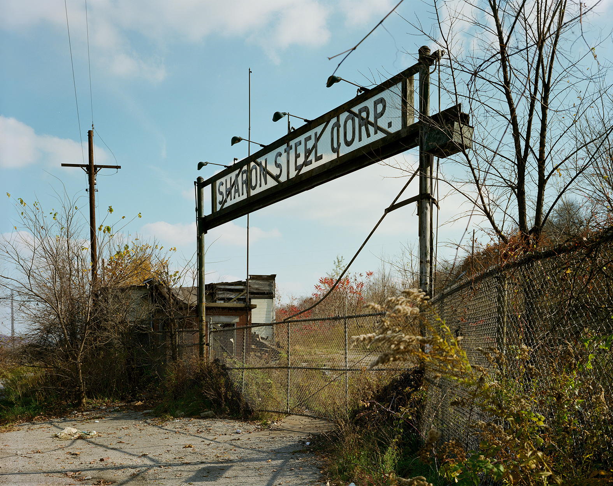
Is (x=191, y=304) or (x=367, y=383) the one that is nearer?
(x=367, y=383)

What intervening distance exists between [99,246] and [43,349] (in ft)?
14.0

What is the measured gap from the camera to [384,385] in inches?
267

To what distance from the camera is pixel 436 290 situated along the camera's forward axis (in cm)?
637

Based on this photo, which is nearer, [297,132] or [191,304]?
[297,132]

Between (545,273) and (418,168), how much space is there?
352cm

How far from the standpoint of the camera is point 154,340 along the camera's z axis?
1364 cm

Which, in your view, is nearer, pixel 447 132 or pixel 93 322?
pixel 447 132

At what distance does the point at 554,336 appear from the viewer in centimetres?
337

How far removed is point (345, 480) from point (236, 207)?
716 cm

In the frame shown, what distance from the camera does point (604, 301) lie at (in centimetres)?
288

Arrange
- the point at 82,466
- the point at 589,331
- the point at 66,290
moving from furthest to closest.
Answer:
the point at 66,290
the point at 82,466
the point at 589,331

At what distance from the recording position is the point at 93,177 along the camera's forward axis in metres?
19.5

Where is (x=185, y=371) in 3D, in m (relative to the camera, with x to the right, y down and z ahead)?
(-3.07, 3.24, 11.84)

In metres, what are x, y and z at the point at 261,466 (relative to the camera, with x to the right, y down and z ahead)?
(-0.60, 3.00, 6.30)

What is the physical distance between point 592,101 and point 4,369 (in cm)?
1926

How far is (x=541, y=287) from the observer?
141 inches

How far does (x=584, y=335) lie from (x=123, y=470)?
6053 millimetres

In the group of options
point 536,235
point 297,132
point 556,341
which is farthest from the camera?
point 297,132

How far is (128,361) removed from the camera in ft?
44.5

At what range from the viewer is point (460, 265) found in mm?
6809

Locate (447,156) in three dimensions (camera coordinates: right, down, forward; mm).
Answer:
(1896, -1165, 6289)

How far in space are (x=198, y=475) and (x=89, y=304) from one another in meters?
7.94
